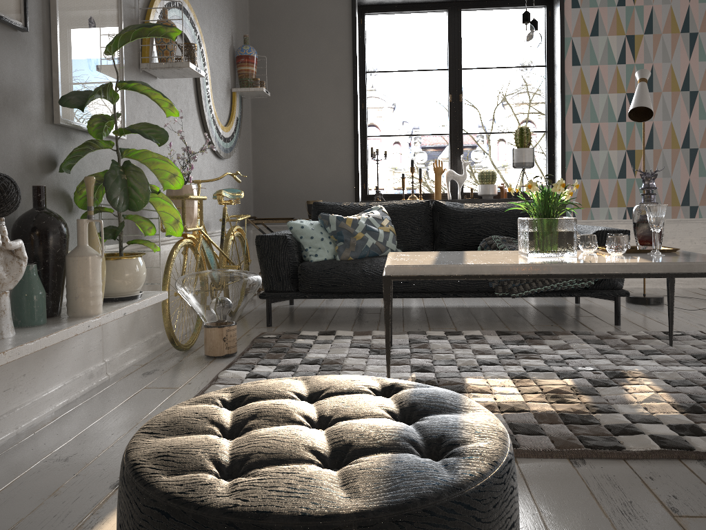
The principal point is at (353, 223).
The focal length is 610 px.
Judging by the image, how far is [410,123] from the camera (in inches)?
1419

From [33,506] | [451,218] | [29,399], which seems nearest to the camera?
[33,506]

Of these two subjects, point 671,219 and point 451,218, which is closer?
point 451,218

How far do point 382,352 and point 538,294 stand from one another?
118 centimetres

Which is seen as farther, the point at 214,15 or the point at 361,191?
the point at 361,191

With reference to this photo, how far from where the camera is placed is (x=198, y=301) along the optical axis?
2.96m

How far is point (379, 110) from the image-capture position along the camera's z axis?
36.2m

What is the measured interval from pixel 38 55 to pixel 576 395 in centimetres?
240

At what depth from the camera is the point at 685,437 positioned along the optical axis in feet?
6.17

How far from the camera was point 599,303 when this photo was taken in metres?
4.52

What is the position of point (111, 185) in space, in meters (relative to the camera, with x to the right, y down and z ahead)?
(-0.92, -0.14, 2.32)

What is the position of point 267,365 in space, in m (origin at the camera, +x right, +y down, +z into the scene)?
(-0.40, 0.67, 2.86)

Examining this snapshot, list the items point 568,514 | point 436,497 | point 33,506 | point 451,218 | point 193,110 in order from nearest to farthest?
point 436,497, point 568,514, point 33,506, point 193,110, point 451,218

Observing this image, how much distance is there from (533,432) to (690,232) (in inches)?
160

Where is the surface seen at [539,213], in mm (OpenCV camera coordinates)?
(847, -44, 2769)

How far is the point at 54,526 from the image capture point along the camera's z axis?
57.5 inches

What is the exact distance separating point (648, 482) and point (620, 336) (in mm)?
1807

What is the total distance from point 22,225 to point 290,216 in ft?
11.6

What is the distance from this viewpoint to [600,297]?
376 cm

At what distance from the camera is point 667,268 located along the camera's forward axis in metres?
2.41

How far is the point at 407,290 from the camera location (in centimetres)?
374

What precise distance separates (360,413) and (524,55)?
37072mm

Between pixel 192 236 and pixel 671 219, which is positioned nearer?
pixel 192 236
